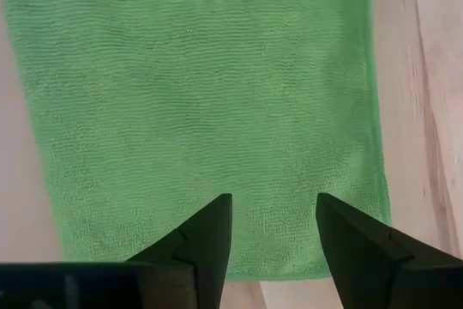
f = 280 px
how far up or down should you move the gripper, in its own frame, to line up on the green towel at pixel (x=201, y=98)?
up by 2.9 centimetres
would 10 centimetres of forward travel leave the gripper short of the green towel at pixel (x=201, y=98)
no
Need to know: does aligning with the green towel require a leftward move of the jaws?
yes
